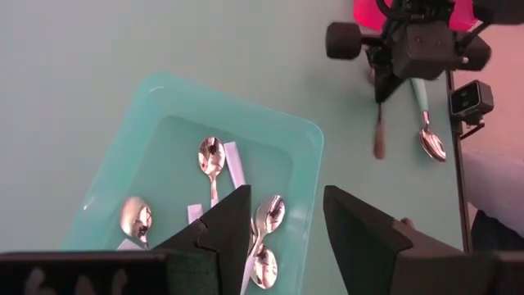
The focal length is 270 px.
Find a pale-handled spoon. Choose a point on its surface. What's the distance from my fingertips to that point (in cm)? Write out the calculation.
Where the fingertips would meet: at (288, 196), depth ≈ 11.0 cm
Pale-handled spoon: at (135, 214), depth ≈ 25.9 cm
Ahead = object depth - fingertip depth = 25.9 - 11.0 = 14.9 cm
Right of the fingertips ≈ -13.6 cm
Down from the fingertips ≈ 4.4 cm
Distance = √(ahead² + right² + down²) = √(14.9² + (-13.6)² + 4.4²) = 20.6 cm
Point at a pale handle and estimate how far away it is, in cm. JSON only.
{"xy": [417, 86], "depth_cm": 41.4}
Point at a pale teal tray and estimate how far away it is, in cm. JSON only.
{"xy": [178, 113], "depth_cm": 31.0}
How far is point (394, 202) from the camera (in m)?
0.34
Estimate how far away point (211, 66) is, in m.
0.35
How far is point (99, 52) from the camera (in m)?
0.32
